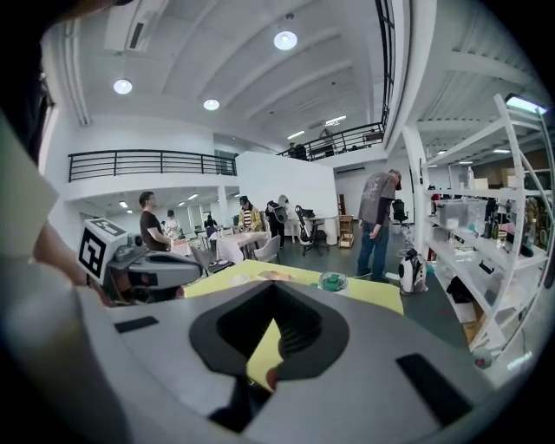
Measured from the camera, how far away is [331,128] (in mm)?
6945

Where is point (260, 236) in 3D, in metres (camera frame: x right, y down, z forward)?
(-0.266, 0.347, 2.304)

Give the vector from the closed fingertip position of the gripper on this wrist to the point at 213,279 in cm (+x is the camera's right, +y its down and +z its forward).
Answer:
(-45.6, 41.8, 76.5)

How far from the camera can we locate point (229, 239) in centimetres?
220.4

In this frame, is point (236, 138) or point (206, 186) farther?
point (236, 138)

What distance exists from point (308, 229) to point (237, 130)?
6.131 meters

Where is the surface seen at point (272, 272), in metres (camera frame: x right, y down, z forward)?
(-0.014, 0.295, 0.656)

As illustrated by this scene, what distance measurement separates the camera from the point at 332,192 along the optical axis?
3464 mm

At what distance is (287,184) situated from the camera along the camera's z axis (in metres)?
4.223

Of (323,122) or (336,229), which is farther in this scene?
(323,122)

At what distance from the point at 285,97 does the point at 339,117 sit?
3.345m

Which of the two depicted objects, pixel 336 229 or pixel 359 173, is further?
pixel 359 173

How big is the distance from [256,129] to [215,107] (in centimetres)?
361.8

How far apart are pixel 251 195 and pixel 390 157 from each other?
5.687 metres

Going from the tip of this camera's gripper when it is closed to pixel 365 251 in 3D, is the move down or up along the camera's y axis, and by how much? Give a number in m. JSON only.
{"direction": "down", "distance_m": 0.427}

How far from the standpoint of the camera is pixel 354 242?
315.4 centimetres

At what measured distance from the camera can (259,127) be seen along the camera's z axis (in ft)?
23.184

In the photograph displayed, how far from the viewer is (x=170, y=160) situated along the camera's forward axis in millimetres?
3656

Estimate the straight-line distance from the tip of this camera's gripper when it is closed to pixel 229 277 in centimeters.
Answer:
94.9

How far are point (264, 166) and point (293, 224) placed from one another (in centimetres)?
238.2

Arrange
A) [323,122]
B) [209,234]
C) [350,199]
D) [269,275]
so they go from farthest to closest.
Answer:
[323,122] → [350,199] → [209,234] → [269,275]

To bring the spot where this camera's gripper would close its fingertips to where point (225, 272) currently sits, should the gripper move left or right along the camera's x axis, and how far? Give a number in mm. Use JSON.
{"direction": "left", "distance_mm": 396}

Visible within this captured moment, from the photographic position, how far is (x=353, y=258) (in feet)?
7.543

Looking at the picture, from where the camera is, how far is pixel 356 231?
4.073 m

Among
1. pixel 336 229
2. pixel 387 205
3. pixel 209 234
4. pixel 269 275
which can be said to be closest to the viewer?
pixel 269 275

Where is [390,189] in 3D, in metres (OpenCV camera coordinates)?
(1.335, -0.318, 1.206)

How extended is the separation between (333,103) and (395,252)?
7370mm
